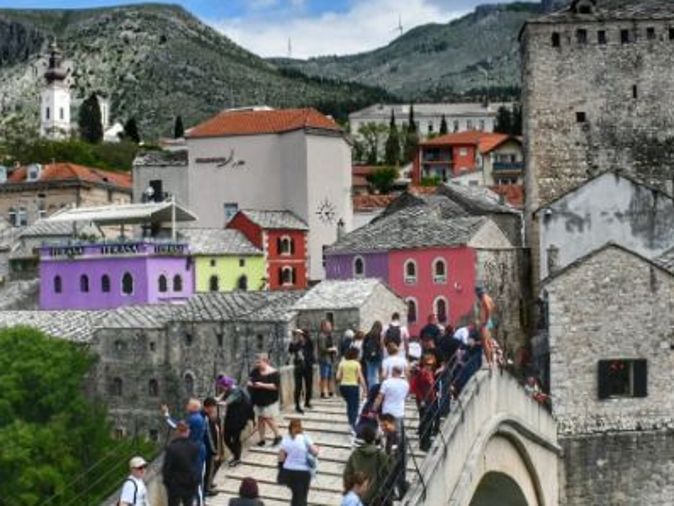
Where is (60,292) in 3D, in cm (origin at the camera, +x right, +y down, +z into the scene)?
(-1206, 175, 4408)

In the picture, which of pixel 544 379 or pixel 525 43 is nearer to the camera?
pixel 544 379

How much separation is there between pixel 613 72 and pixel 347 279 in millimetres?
10662

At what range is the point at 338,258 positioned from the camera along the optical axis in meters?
35.5

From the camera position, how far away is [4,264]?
5181 cm

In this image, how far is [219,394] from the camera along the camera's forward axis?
14431 millimetres

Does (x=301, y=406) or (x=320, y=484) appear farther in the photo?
(x=301, y=406)

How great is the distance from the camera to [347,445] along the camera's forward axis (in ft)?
44.5

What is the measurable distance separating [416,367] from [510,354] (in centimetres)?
1570

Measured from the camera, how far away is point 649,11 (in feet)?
94.5

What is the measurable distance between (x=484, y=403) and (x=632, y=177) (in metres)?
14.6

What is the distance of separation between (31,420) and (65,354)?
2.65 metres

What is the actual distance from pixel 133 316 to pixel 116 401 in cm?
314

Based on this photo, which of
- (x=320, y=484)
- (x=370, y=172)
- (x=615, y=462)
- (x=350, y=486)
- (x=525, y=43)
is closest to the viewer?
(x=350, y=486)

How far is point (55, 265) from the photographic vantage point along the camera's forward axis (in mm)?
44201

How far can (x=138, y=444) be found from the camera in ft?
113

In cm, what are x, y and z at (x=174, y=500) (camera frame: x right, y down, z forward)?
(-169, 256, 1040)

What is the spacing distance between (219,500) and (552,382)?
9.93m

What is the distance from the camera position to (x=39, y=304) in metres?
45.1

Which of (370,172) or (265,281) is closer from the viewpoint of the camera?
(265,281)

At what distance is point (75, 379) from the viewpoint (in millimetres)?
36641

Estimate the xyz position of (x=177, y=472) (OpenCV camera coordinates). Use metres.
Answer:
(-1.62, 2.23, 10.19)

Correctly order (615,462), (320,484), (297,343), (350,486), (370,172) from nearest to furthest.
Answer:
(350,486)
(320,484)
(297,343)
(615,462)
(370,172)
